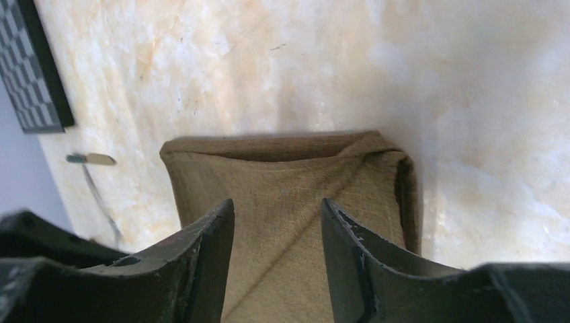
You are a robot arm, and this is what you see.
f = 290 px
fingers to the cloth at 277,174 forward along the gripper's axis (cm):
4.9
